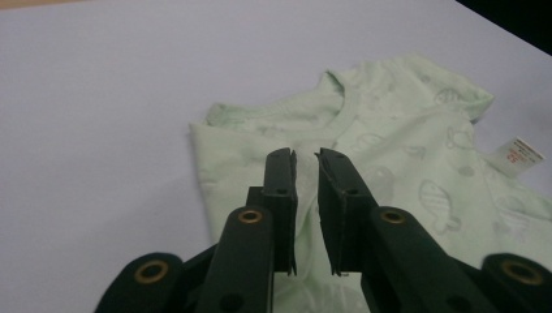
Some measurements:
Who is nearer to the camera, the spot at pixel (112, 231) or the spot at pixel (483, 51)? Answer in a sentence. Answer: That's the spot at pixel (112, 231).
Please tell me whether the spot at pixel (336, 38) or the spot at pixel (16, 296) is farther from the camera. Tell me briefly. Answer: the spot at pixel (336, 38)
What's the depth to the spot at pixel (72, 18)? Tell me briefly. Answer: Close to 226 millimeters.
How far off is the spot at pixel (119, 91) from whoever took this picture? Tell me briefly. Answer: About 187 millimeters.
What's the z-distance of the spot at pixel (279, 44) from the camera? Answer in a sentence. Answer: It's 251 millimeters away.
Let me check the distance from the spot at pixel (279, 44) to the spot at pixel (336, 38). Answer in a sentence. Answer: I'd say 63 millimeters.
